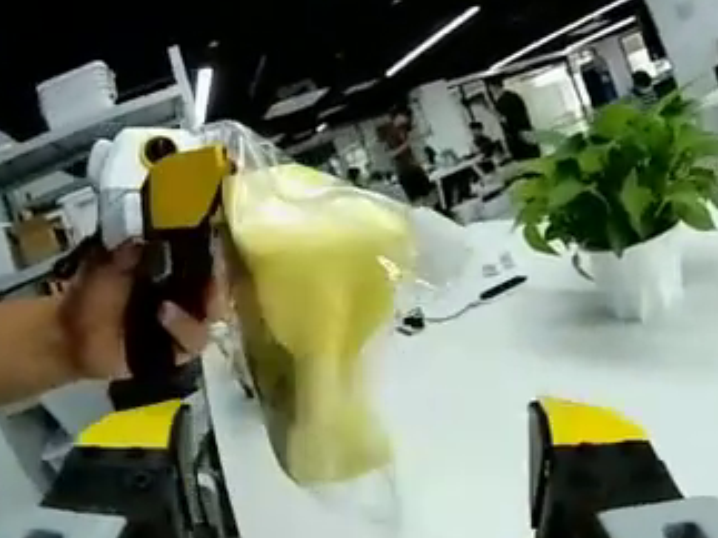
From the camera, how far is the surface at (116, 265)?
I'd say 248 millimetres.
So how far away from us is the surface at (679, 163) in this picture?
I'd estimate 524 millimetres.
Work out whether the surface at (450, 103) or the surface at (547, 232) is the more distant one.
The surface at (450, 103) is deeper.
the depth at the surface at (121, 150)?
It's about 261 millimetres away.
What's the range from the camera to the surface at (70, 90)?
Looks like 1917 millimetres.
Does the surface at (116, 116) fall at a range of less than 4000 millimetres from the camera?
yep
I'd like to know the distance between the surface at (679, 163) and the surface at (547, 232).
It's about 230 millimetres.
